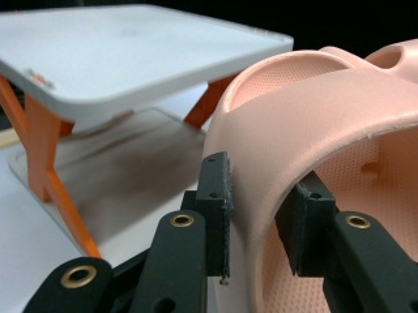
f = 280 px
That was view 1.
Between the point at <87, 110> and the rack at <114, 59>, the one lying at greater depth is the rack at <114, 59>.
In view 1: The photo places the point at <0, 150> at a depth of 405 millimetres.
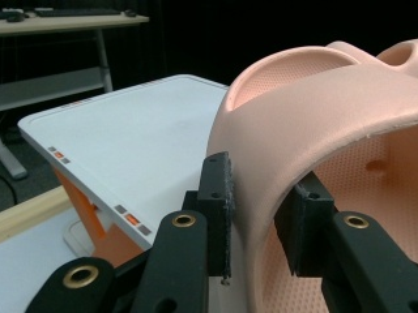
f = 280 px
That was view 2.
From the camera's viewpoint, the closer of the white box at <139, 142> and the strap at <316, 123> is the strap.
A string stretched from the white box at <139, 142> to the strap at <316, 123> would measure 214 millimetres.
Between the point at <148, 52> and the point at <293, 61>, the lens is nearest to the point at <293, 61>.
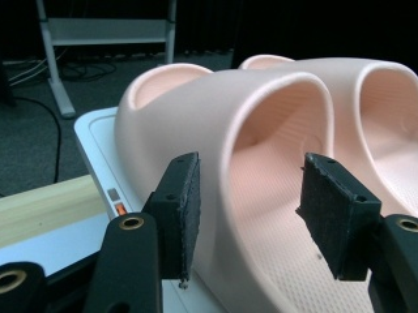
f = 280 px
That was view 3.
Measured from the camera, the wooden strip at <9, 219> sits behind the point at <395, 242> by 297 millimetres.
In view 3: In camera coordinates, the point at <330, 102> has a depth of 149 millimetres.
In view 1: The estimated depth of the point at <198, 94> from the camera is 596 millimetres.
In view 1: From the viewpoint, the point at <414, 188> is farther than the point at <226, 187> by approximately 61 millimetres.
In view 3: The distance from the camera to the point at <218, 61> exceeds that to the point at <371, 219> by 2419 millimetres.
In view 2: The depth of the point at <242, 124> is 110 millimetres.
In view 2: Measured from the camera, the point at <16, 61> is 1843 millimetres away.
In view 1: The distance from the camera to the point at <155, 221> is 301 millimetres.
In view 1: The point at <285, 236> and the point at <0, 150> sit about 446 millimetres from each other.
